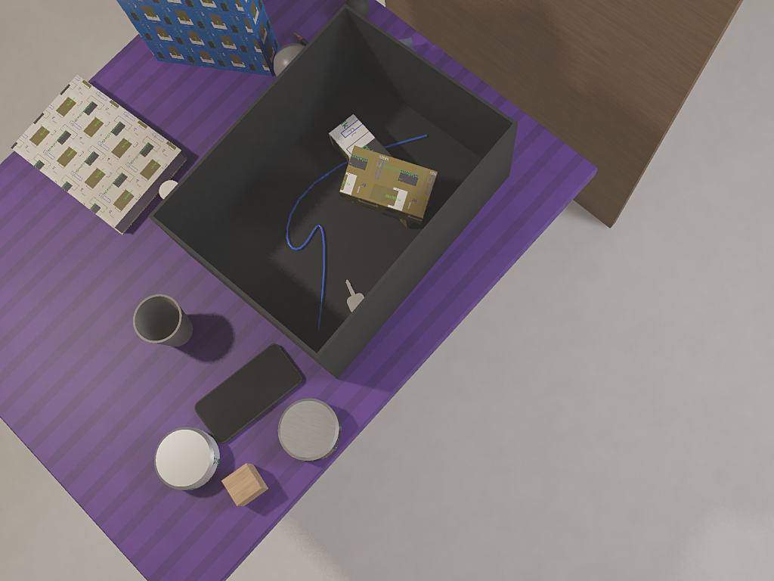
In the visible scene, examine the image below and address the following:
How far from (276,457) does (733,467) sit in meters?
1.179

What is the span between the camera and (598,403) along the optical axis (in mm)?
1831

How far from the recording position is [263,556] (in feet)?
5.922

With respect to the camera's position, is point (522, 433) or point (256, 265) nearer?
point (256, 265)

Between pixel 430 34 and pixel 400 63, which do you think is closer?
pixel 400 63

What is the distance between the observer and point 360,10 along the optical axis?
4.031ft

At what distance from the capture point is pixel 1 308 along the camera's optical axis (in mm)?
1183

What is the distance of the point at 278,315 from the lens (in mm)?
1139

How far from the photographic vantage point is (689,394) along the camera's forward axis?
1818mm

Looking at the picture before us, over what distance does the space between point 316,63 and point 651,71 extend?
1.952ft

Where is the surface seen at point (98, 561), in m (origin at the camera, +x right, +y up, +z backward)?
(-0.684, -0.643, -1.834)

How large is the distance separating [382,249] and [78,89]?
558 mm

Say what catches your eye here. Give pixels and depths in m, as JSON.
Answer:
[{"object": "box", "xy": [388, 184], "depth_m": 1.040}, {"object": "cup", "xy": [162, 321], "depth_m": 1.143}]

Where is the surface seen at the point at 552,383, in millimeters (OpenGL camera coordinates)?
(396, -222, -1853)

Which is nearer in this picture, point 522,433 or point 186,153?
point 186,153

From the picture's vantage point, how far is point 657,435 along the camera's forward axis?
180.0cm

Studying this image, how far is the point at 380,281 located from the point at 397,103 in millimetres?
377

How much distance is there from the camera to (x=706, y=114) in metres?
1.998
